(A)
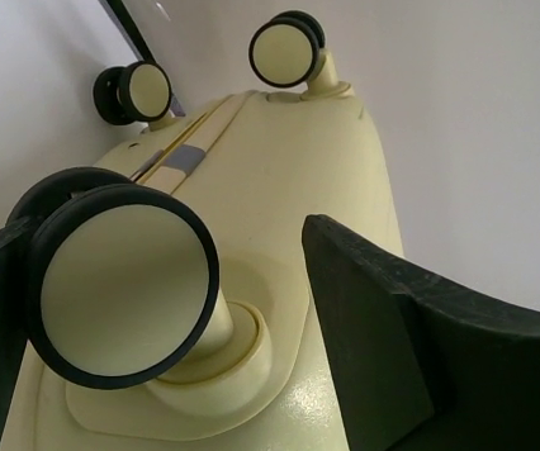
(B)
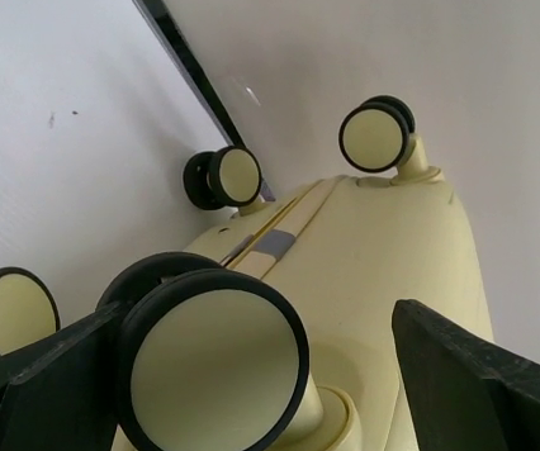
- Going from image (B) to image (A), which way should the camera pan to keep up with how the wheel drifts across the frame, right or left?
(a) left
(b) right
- a
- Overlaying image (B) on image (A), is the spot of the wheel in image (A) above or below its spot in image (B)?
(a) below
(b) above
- b
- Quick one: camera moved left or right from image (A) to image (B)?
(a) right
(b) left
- b
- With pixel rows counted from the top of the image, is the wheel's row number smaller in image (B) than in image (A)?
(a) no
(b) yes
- a
